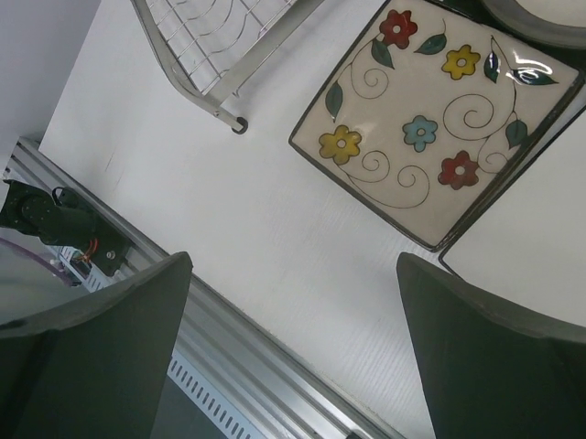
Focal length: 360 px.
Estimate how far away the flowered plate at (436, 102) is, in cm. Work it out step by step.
Physical span ≈ 21.0 cm
Edge pixels: (364, 202), (494, 28)
Span in pixels = sqrt((494 - 364)^2 + (202 - 28)^2) = 217 px
Depth = focal length * physical span / span in pixels = 360 * 21.0 / 217 = 34.8 cm
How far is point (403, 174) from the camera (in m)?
0.375
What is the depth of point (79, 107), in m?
0.667
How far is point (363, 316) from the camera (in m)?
0.397
